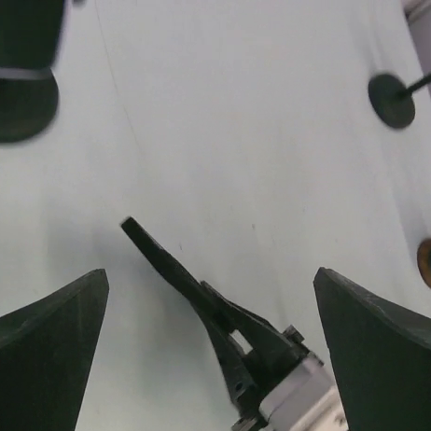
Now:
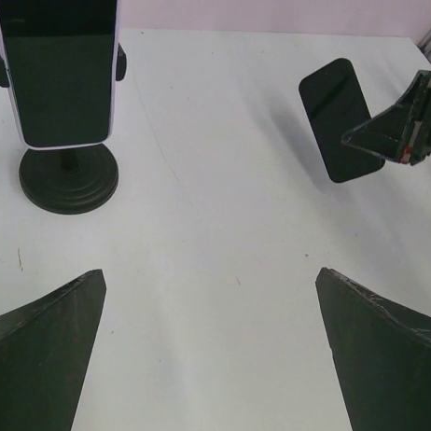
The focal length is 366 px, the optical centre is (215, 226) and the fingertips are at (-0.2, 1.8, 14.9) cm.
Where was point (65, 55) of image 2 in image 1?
out of view
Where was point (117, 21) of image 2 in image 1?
out of view
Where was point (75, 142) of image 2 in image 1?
[1, 64]
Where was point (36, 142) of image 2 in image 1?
out of view
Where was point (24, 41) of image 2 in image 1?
out of view
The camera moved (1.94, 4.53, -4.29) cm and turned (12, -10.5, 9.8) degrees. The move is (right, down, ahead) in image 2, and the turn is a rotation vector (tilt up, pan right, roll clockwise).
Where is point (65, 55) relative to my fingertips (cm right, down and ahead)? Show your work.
In image 1: out of view, so can't triangulate
Depth by eye ~ 25.2 cm
Right of the camera ~ -10.4 cm
Down from the camera ~ -12.0 cm
Offset = (right, down, depth) - fingertips = (-10.4, -12.0, 25.2) - (-0.2, 1.8, 14.9) = (-10.2, -13.8, 10.3) cm
Is that point where the fingertips would close? no
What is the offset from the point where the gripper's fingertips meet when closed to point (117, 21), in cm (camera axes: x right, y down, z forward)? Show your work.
In image 1: out of view, so can't triangulate
Depth by eye ~ 24.6 cm
Right of the camera ~ -6.7 cm
Down from the camera ~ -14.0 cm
Offset = (right, down, depth) - fingertips = (-6.7, -14.0, 24.6) - (-0.2, 1.8, 14.9) = (-6.5, -15.8, 9.7) cm
Is that point where the fingertips would close? no
